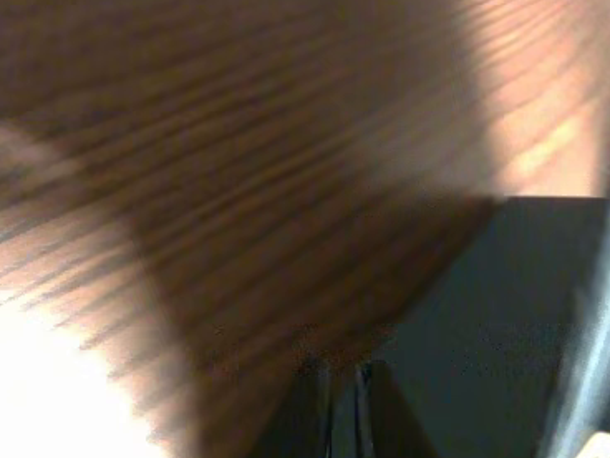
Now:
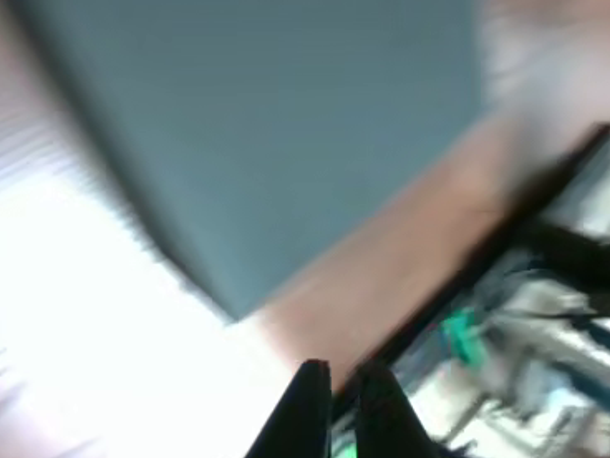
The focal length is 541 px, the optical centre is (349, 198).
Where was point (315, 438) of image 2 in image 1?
on the gripper
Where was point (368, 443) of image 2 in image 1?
on the gripper
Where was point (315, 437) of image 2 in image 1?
on the gripper
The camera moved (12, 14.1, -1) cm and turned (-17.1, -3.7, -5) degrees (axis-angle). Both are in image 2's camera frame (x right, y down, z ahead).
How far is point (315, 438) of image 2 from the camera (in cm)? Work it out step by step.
In image 1: it moves with the camera, so can't triangulate
Estimated depth ≈ 6.6 cm
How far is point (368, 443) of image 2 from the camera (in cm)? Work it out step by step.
In image 1: it moves with the camera, so can't triangulate
Estimated depth ≈ 6.5 cm
